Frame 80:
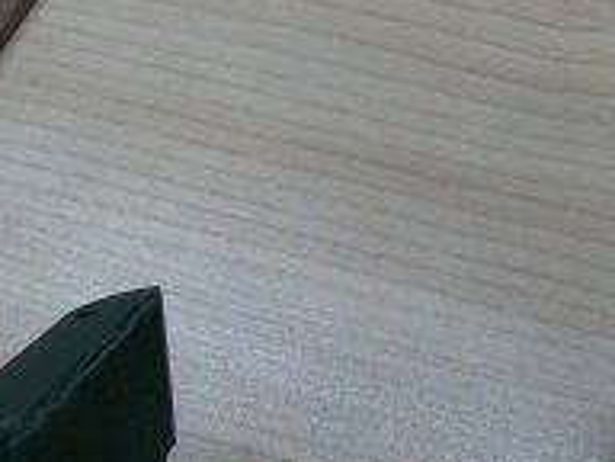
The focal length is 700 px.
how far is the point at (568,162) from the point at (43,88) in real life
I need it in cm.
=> 11.7 cm
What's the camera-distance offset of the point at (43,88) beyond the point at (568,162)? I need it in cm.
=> 2.7 cm
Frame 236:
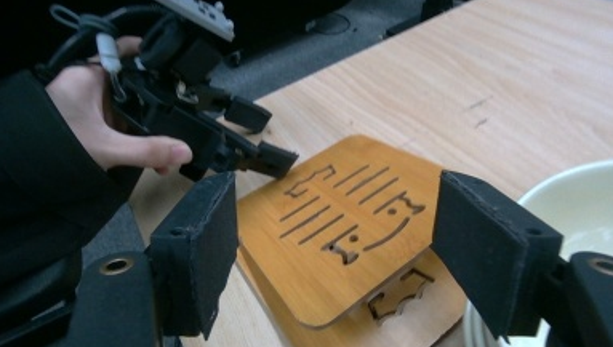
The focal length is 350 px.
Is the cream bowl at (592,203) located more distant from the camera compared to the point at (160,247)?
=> Yep
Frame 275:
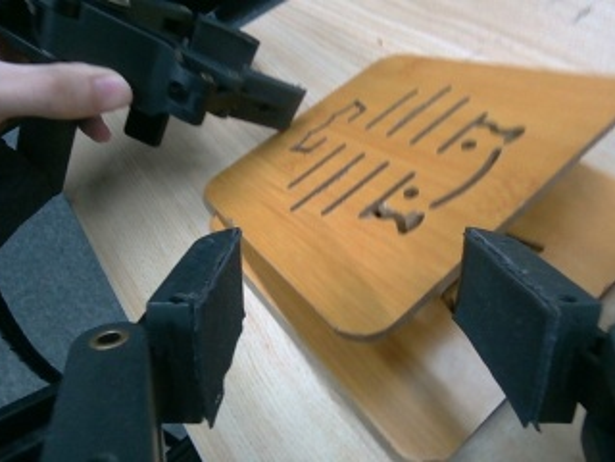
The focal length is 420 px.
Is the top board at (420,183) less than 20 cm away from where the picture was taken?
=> Yep
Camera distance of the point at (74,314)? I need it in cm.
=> 95.6 cm
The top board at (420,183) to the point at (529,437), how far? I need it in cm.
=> 9.4 cm
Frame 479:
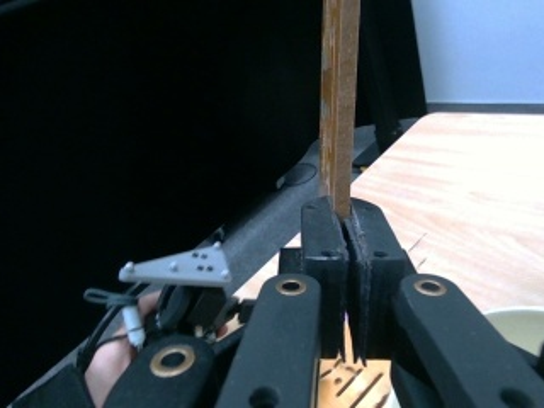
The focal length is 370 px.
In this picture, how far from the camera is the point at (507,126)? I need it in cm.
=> 47.5 cm
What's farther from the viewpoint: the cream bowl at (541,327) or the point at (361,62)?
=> The point at (361,62)
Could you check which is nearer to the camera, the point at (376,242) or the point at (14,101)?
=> The point at (376,242)
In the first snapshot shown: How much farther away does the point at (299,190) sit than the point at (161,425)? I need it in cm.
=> 5.7 cm
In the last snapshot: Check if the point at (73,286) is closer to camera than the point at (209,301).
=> Nope
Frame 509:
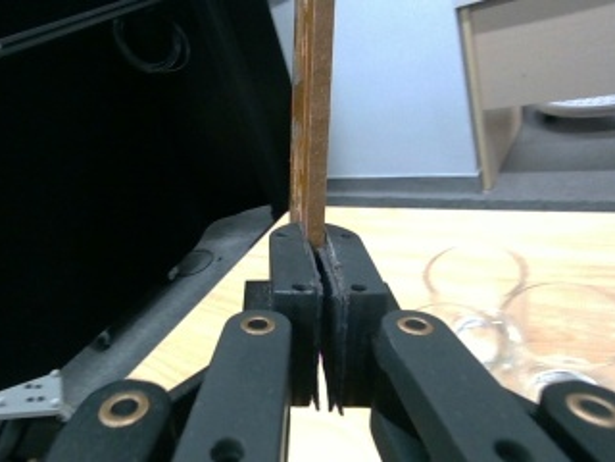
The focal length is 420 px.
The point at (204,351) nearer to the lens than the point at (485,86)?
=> Yep
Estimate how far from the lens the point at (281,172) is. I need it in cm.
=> 170.8 cm
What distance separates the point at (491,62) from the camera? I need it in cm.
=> 139.1 cm
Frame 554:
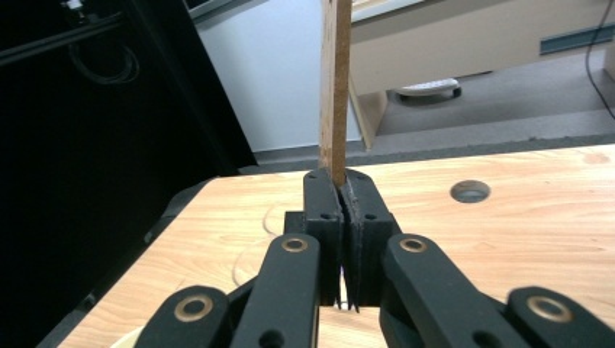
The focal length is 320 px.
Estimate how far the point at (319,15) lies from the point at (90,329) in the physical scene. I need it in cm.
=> 139.5 cm
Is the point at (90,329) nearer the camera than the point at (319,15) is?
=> Yep
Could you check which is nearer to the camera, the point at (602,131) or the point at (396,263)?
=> The point at (396,263)
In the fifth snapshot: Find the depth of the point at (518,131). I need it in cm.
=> 193.4 cm
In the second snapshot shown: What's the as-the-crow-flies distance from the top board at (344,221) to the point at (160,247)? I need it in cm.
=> 16.7 cm
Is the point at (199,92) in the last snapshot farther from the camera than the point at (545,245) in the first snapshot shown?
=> Yep
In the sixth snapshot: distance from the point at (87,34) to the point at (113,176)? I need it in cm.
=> 60.5 cm
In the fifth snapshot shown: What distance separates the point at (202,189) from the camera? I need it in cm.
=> 170.6 cm
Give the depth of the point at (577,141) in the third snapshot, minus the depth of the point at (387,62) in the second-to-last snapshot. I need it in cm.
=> -139.7 cm
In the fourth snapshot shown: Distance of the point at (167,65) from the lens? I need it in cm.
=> 120.6 cm
